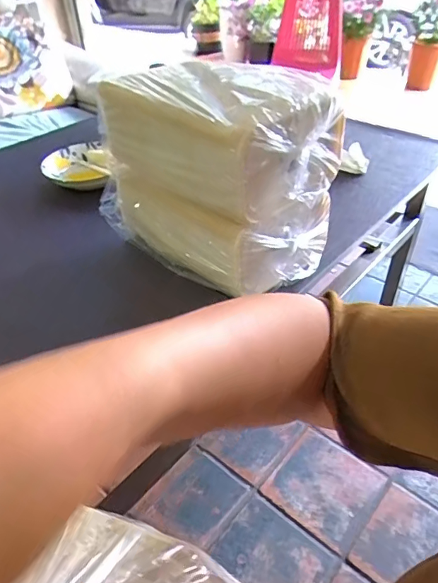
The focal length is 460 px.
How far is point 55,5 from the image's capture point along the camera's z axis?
4.810 feet

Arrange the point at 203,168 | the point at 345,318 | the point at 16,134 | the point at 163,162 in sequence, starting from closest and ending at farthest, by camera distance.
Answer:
the point at 345,318 → the point at 203,168 → the point at 163,162 → the point at 16,134

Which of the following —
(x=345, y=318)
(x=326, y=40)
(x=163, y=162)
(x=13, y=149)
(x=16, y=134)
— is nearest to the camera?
(x=345, y=318)

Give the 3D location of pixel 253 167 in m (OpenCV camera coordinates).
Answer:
(0.038, -0.138, 0.508)

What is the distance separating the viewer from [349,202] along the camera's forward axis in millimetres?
849

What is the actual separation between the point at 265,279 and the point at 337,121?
22.5 cm

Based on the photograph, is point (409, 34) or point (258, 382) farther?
point (409, 34)

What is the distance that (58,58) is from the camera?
136.0 centimetres

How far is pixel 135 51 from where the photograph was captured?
167.8 cm

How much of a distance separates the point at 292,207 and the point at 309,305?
11.84 inches

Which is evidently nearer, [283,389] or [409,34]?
[283,389]

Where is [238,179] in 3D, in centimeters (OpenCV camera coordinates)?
(2.1, -12.1, 49.5)

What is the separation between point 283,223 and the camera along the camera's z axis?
0.604 metres

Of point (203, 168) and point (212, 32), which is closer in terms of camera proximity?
point (203, 168)

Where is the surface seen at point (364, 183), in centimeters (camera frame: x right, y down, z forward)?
(28.1, -20.9, 88.0)

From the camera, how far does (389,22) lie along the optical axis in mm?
1384

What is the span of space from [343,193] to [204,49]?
1.534 meters

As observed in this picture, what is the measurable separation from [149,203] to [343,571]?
78.4cm

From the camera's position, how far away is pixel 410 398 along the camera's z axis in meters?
0.263

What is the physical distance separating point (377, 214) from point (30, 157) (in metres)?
0.656

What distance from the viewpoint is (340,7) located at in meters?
1.329

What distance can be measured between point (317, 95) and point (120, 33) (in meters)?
1.382

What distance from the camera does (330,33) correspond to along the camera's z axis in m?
1.576
